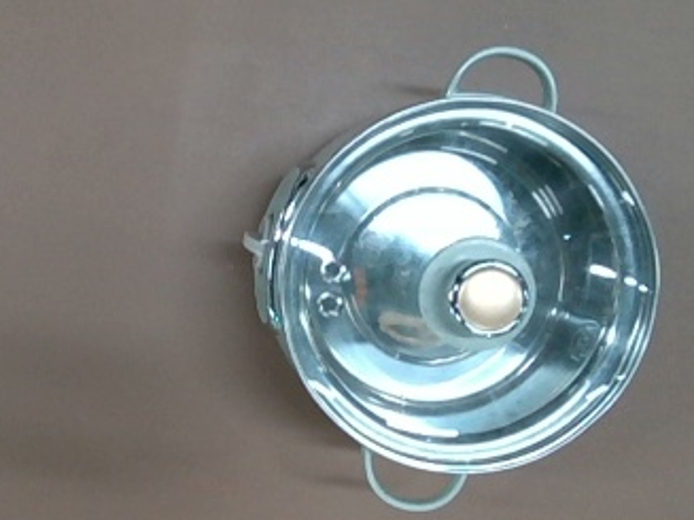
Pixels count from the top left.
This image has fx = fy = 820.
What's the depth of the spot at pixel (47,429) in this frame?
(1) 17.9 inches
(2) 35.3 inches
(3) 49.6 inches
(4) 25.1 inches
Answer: 4
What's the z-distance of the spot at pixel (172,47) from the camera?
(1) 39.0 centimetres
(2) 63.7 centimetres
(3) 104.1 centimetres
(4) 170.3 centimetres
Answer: 2
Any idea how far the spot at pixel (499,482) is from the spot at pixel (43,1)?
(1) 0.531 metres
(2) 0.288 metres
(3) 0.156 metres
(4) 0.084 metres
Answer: 1
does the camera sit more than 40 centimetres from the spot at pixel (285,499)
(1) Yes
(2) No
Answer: 1
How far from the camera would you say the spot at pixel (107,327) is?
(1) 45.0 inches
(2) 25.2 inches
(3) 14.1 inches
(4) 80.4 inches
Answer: 2
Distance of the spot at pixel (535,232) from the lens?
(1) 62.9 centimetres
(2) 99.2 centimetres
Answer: 1
